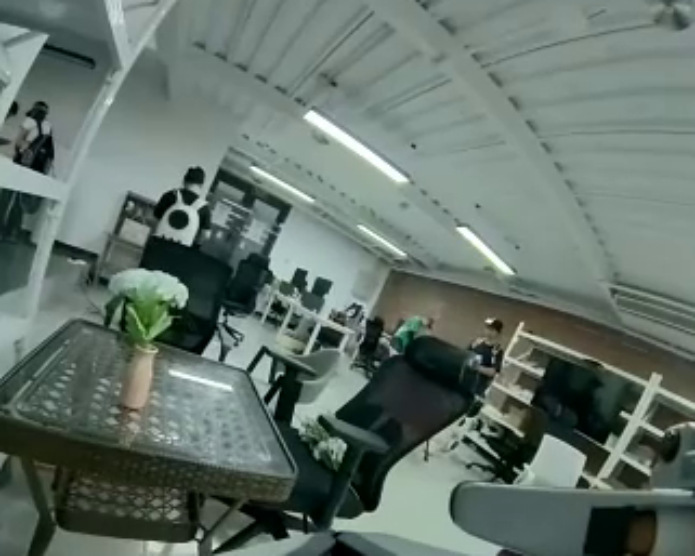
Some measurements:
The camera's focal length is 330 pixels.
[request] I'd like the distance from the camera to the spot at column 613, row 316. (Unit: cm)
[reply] Looks like 399.3 centimeters.
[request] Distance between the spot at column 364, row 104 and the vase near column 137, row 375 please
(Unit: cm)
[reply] roughly 327.3 centimeters
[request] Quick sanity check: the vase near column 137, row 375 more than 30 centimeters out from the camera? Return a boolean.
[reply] true
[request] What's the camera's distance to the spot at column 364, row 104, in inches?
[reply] The camera is 125.3 inches from the spot at column 364, row 104.
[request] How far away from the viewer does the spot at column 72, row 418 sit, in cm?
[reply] 42.5 centimeters or so.
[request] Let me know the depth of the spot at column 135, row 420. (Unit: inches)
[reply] Estimated at 20.4 inches.
